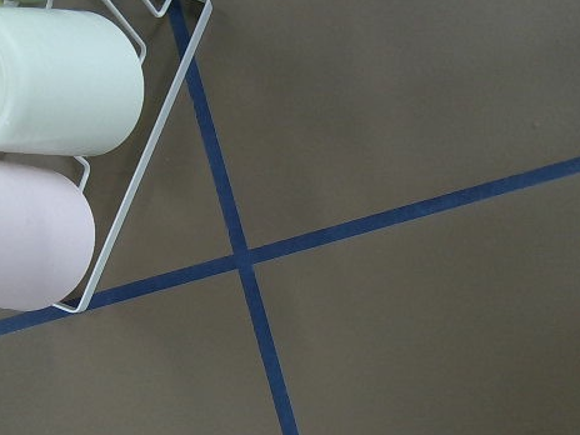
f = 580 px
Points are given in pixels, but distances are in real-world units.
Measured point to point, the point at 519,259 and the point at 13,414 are 34 centimeters apart.
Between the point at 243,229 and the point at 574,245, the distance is 21 centimeters.
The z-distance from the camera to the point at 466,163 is 39 centimeters.
